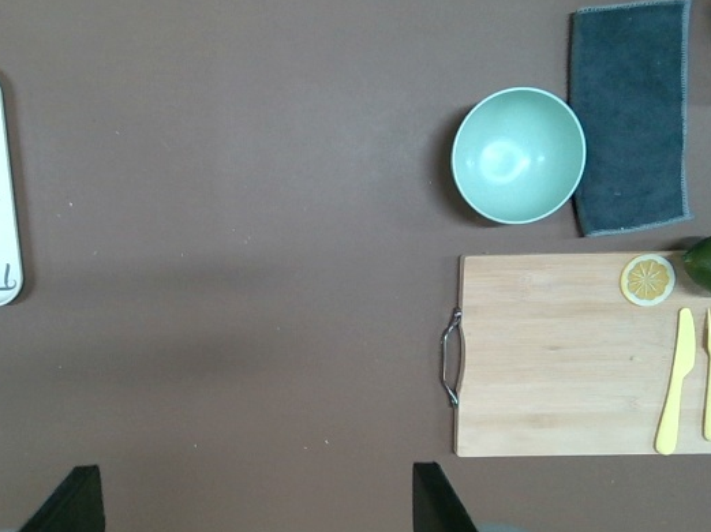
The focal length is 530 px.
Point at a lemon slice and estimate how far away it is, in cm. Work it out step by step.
Pixel: (647, 277)
Endpoints: (628, 299), (667, 261)
Size in the image = √((667 - 628)² + (299 - 261)²) = 54 px
Actual size ≈ 5.8 cm
Depth = focal length · actual size / size in the image = 530 · 5.8 / 54 = 56.9 cm
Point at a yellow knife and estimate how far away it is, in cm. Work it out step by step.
Pixel: (687, 347)
Endpoints: (664, 454), (691, 312)
Size in the image = √((691 - 664)² + (454 - 312)²) = 145 px
Actual size ≈ 16.9 cm
Depth = focal length · actual size / size in the image = 530 · 16.9 / 145 = 61.8 cm
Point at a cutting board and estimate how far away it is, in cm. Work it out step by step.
Pixel: (565, 377)
Endpoints: (589, 255), (592, 455)
Size in the image = √((592 - 589)² + (455 - 255)²) = 200 px
Actual size ≈ 23.7 cm
Depth = focal length · actual size / size in the image = 530 · 23.7 / 200 = 62.8 cm
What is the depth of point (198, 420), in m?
0.624
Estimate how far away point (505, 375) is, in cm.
60.0
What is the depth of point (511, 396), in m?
0.604
